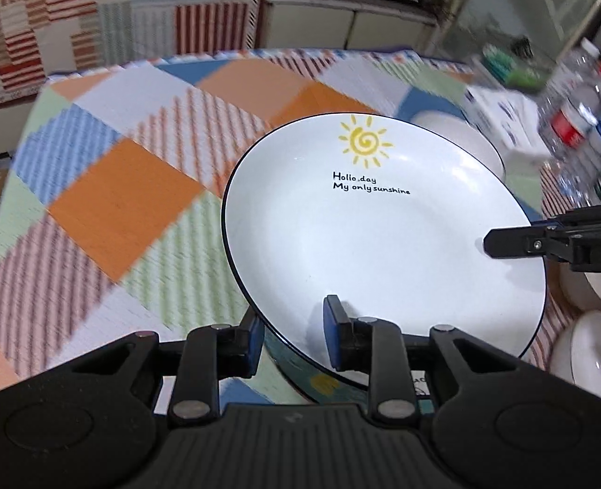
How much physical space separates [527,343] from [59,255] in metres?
0.360

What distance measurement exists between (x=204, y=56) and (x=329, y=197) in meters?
0.396

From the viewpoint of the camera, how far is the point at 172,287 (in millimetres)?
276

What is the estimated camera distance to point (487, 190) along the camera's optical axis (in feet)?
0.689

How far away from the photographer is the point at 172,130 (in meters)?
0.368

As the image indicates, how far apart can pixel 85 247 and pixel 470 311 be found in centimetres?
30.9

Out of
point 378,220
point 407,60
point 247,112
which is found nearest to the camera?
point 378,220

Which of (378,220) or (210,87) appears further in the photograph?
(210,87)

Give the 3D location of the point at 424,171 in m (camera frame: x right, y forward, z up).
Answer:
(0.082, 0.218, 0.047)

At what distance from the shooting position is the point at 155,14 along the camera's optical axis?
35.99 inches

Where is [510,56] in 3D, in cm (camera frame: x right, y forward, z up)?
(35.6, 45.0, 30.9)

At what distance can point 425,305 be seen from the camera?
18.0 cm

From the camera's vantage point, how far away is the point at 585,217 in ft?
0.477

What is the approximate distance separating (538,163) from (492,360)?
0.478 m

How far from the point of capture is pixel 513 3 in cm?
73.7

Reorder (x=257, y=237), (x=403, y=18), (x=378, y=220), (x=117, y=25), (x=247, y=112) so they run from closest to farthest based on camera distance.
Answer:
1. (x=257, y=237)
2. (x=378, y=220)
3. (x=247, y=112)
4. (x=117, y=25)
5. (x=403, y=18)

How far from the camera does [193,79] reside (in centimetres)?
42.6

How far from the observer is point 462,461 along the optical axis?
46 millimetres

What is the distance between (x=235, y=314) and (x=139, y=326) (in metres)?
0.079

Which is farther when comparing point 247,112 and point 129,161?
point 247,112

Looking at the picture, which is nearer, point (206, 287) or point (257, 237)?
point (257, 237)

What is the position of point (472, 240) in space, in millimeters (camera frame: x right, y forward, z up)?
(106, 200, 2)

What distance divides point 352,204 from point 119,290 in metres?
0.202
